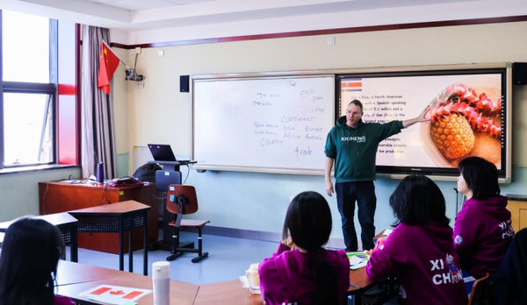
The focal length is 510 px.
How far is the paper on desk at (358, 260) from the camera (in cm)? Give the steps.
Edge pixels: (348, 259), (368, 259)
Real size ≈ 10.9 cm
Apparent size = 368 − 348 = 20 px
Depth = focal length × real size ÷ apparent size = 510 × 10.9 ÷ 20 = 277.9 cm
